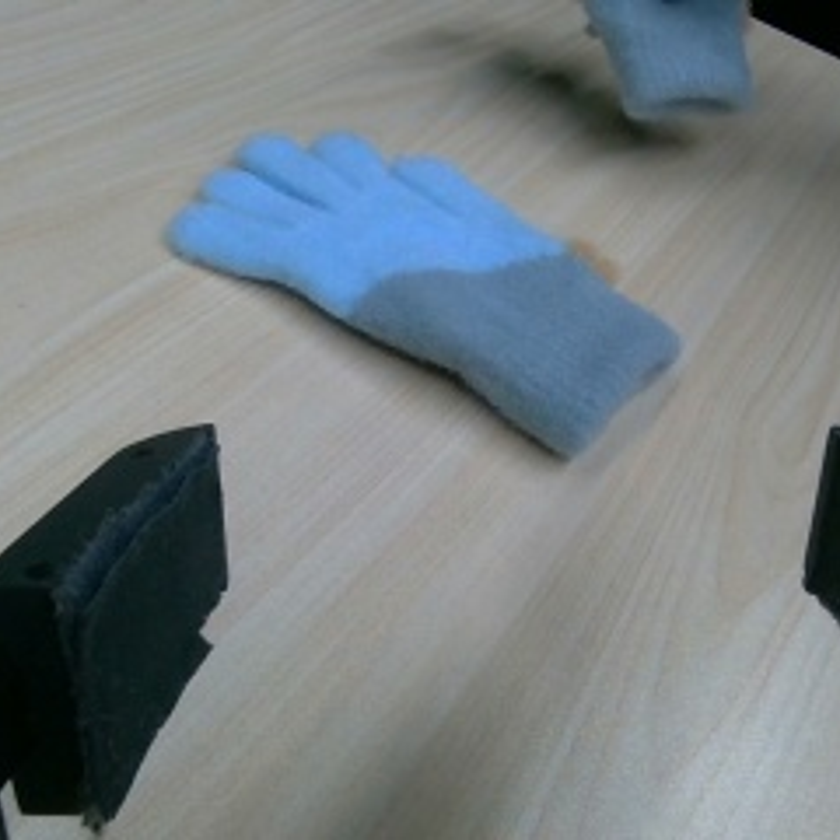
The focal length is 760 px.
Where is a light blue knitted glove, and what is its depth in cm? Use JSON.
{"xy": [376, 236], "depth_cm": 20.6}
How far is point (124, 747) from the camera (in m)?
0.072
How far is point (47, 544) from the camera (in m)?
0.068
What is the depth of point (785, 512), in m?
0.189
